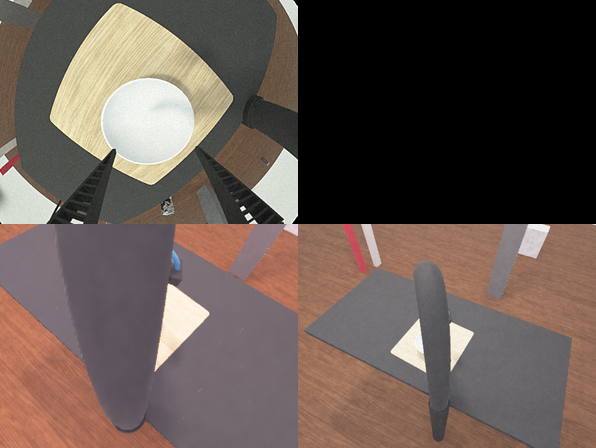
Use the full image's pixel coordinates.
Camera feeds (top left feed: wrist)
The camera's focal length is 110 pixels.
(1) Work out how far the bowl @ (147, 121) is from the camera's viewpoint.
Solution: 21.2 cm
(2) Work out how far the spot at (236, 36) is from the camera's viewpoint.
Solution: 16.7 cm
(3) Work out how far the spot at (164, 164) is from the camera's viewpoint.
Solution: 25.0 cm
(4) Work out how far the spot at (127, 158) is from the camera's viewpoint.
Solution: 19.0 cm
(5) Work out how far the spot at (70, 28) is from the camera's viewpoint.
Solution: 15.3 cm
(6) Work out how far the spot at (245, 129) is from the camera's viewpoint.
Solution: 126.7 cm
